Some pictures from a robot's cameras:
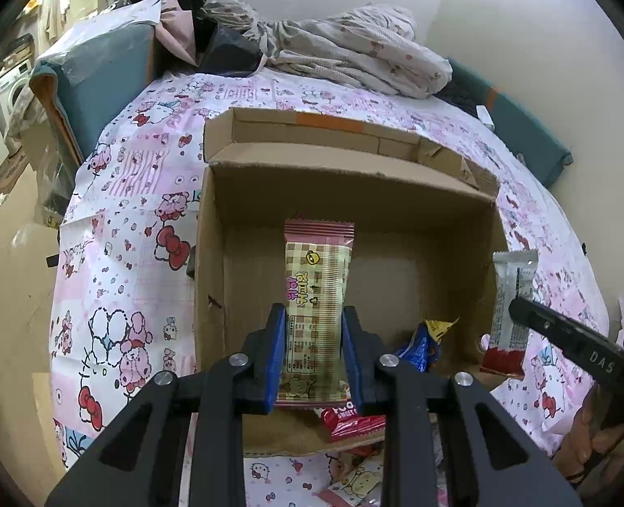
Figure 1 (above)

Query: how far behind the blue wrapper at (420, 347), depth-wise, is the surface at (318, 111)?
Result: 30.2 cm
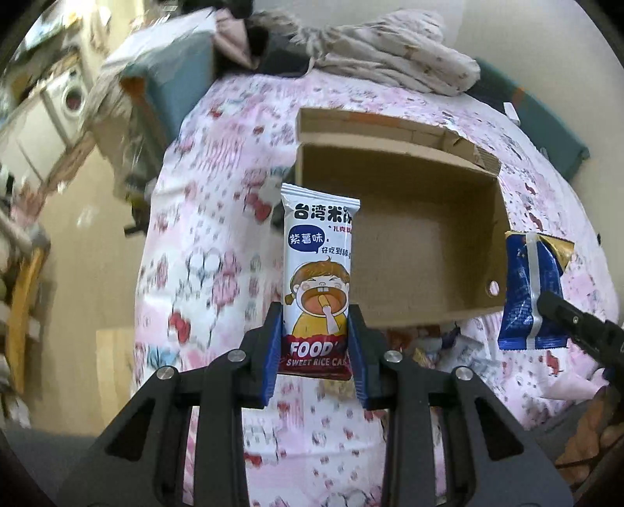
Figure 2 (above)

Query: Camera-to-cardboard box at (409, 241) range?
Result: 32.5 cm
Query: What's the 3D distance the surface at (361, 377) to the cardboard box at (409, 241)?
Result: 28.5 cm
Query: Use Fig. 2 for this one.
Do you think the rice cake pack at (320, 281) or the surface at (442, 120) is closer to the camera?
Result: The rice cake pack at (320, 281)
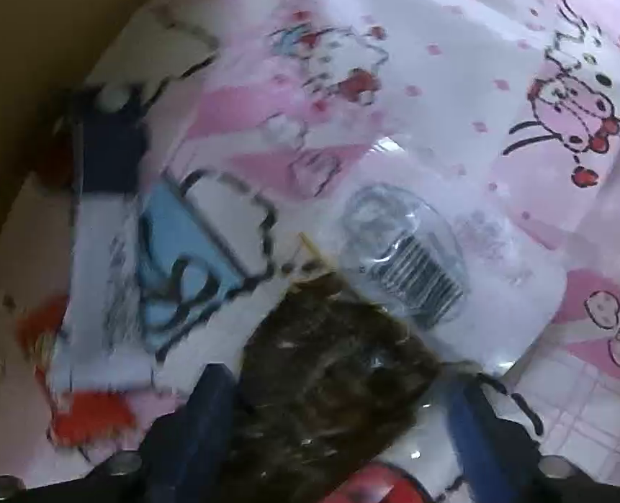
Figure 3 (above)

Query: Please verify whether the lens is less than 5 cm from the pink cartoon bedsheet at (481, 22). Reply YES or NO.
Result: NO
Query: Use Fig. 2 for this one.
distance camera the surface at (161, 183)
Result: 38.7 cm
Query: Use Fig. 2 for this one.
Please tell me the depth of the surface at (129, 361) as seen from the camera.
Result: 46.8 cm
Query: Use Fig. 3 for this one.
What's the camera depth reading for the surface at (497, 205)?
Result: 11.4 cm
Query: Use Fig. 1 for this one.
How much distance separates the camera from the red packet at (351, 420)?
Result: 13.0 cm
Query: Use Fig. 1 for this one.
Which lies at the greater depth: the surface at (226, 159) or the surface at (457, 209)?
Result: The surface at (457, 209)
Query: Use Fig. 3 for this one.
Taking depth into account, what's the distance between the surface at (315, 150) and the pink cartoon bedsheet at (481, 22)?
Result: 6.7 cm
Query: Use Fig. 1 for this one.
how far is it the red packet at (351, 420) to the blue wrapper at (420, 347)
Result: 10.5 cm
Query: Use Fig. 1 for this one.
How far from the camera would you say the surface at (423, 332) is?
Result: 21.3 cm
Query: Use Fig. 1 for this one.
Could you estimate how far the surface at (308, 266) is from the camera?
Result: 11.9 cm
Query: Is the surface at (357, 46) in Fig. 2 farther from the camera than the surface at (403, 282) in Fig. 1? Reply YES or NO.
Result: YES
